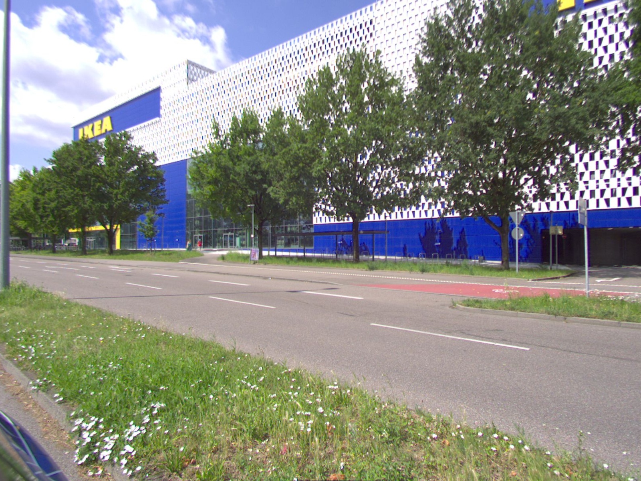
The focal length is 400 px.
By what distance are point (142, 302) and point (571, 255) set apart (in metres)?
47.3

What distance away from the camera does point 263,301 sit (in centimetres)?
1157

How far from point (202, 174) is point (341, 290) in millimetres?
22712

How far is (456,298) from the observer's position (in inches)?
526

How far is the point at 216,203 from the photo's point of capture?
113 feet

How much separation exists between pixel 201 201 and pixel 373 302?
99.4ft

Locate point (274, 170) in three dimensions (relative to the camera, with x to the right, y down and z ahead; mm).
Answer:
(-3959, -5859, 34808)

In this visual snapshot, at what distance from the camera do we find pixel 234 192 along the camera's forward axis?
36274mm

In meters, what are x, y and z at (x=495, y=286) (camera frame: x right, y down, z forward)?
(7.30, 1.86, 16.34)

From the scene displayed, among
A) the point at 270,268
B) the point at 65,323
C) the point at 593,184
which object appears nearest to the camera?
the point at 65,323

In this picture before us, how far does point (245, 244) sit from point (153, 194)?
14.6 meters

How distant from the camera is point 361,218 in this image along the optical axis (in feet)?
94.1

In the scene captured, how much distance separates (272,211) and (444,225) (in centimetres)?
1734

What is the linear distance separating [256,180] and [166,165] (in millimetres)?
46872

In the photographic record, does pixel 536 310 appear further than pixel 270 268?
No

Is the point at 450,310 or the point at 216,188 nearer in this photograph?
the point at 450,310

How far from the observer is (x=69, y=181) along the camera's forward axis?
48.0 m

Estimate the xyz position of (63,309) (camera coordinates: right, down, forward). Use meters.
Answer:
(-5.13, 1.35, 8.23)

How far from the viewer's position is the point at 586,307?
9.11 m

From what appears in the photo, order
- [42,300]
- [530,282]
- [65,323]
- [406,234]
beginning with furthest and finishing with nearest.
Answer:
[406,234] → [530,282] → [42,300] → [65,323]

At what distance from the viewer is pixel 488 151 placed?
2026 centimetres

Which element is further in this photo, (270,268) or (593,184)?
(593,184)

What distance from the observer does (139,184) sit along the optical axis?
49.8m
